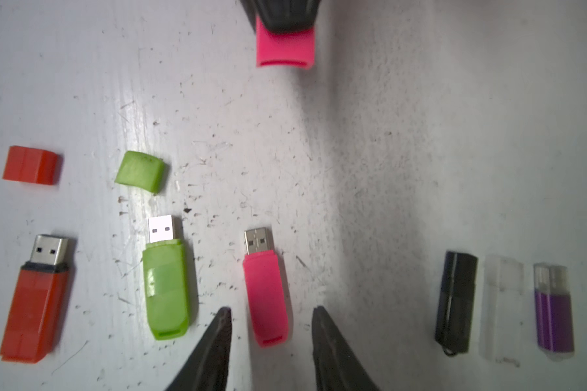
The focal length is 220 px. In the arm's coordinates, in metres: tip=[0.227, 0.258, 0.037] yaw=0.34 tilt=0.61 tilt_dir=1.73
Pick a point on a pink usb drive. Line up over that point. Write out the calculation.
Pink usb drive: at (266, 294)
Going straight down, the gripper lands at: (268, 304)
Error right in the image: about -0.001 m
Error up in the image: about 0.004 m
Image right, in the arm's axes = (cos(yaw), sin(yaw)) = (cos(0.34), sin(0.34)) = (0.943, 0.333)
Image up, in the arm's axes = (-sin(yaw), cos(yaw)) = (-0.333, 0.943)
Move = error right * image right + error up * image up = -0.001 * (0.943, 0.333) + 0.004 * (-0.333, 0.943) = (-0.002, 0.003) m
New position = tip + move = (0.227, 0.258) + (-0.002, 0.003) = (0.225, 0.261) m
Length of the move = sqrt((-0.002)^2 + 0.003^2) = 0.004 m
Lined up before the move (within 0.02 m)? 0.004 < 0.02, so yes
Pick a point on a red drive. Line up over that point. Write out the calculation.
Red drive: at (37, 304)
Going straight down, the gripper lands at: (268, 304)
Error right in the image: about -0.107 m
Error up in the image: about 0.003 m
Image right, in the arm's axes = (cos(yaw), sin(yaw)) = (cos(0.34), sin(0.34)) = (0.943, 0.333)
Image up, in the arm's axes = (-sin(yaw), cos(yaw)) = (-0.333, 0.943)
Move = error right * image right + error up * image up = -0.107 * (0.943, 0.333) + 0.003 * (-0.333, 0.943) = (-0.102, -0.033) m
New position = tip + move = (0.227, 0.258) + (-0.102, -0.033) = (0.125, 0.225) m
Length of the move = sqrt((-0.102)^2 + (-0.033)^2) = 0.107 m
Lined up before the move (within 0.02 m)? 0.107 >= 0.02, so no
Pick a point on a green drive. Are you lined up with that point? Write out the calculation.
Green drive: at (165, 291)
Going straight down, the gripper lands at: (268, 304)
Error right in the image: about -0.050 m
Error up in the image: about 0.007 m
Image right, in the arm's axes = (cos(yaw), sin(yaw)) = (cos(0.34), sin(0.34)) = (0.943, 0.333)
Image up, in the arm's axes = (-sin(yaw), cos(yaw)) = (-0.333, 0.943)
Move = error right * image right + error up * image up = -0.050 * (0.943, 0.333) + 0.007 * (-0.333, 0.943) = (-0.049, -0.010) m
New position = tip + move = (0.227, 0.258) + (-0.049, -0.010) = (0.178, 0.248) m
Length of the move = sqrt((-0.049)^2 + (-0.010)^2) = 0.050 m
Lined up (within 0.02 m)? 0.050 >= 0.02, so no
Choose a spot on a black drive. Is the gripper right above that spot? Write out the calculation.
Black drive: at (455, 298)
Going straight down, the gripper lands at: (268, 304)
Error right in the image: about 0.106 m
Error up in the image: about 0.001 m
Image right, in the arm's axes = (cos(yaw), sin(yaw)) = (cos(0.34), sin(0.34)) = (0.943, 0.333)
Image up, in the arm's axes = (-sin(yaw), cos(yaw)) = (-0.333, 0.943)
Move = error right * image right + error up * image up = 0.106 * (0.943, 0.333) + 0.001 * (-0.333, 0.943) = (0.100, 0.036) m
New position = tip + move = (0.227, 0.258) + (0.100, 0.036) = (0.327, 0.294) m
Length of the move = sqrt(0.100^2 + 0.036^2) = 0.106 m
Lined up (within 0.02 m)? 0.106 >= 0.02, so no
